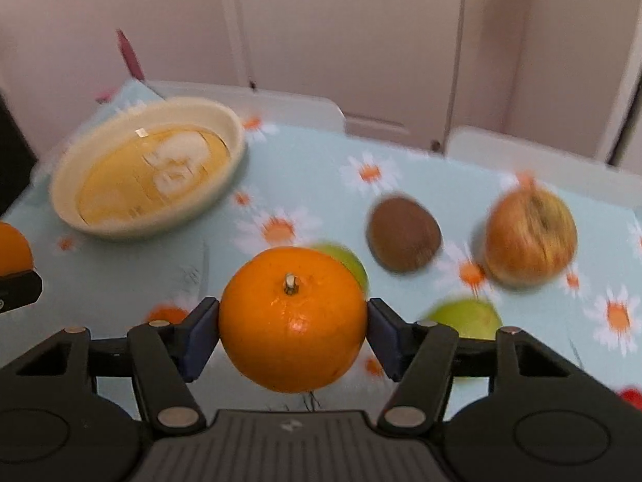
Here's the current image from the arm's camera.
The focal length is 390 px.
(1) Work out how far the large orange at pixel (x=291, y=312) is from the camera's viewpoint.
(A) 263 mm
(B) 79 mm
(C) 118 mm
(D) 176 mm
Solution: (C) 118 mm
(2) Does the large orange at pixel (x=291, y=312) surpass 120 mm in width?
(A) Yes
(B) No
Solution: (B) No
